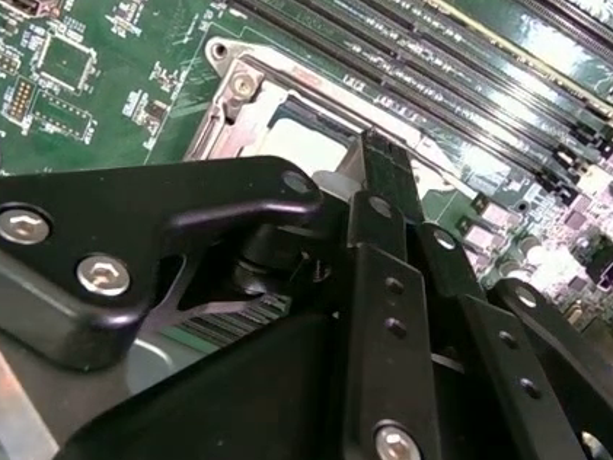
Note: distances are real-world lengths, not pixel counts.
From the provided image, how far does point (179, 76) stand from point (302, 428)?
0.513ft

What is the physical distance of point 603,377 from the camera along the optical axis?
4.08 inches

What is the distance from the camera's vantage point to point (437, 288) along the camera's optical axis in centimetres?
11.0

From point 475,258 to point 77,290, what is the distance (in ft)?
0.578

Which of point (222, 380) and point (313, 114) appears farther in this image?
point (313, 114)

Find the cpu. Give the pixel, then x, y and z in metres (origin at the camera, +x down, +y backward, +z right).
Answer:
(303,133), at (-0.034, -0.199, -0.001)

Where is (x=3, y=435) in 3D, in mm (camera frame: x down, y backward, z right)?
(25, -72, -37)

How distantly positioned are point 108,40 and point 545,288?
191mm

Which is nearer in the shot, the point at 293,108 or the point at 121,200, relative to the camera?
the point at 121,200

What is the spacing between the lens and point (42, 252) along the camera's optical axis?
0.073m

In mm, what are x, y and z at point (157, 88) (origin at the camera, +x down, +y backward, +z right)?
(-50, -201, -52)

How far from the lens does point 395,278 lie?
97 mm

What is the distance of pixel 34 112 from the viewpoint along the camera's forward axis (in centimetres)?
20.7

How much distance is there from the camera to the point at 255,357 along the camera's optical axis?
0.258ft

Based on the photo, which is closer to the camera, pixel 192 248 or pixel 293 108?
pixel 192 248

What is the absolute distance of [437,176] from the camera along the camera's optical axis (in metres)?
0.212

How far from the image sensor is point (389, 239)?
114 millimetres

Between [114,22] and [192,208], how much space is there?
0.413 feet
